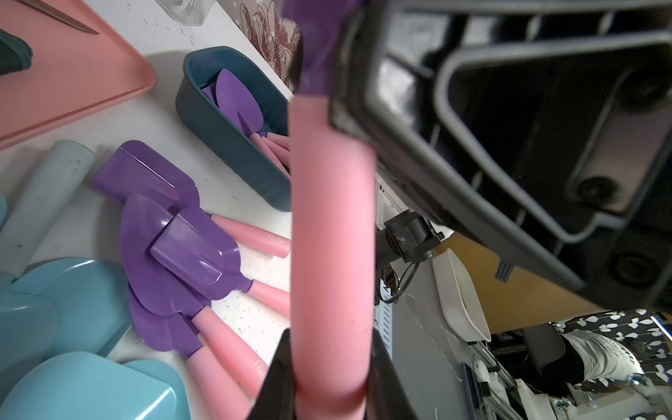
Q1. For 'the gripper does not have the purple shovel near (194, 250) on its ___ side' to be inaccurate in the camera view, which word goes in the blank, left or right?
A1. left

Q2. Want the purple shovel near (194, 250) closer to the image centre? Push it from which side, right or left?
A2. left

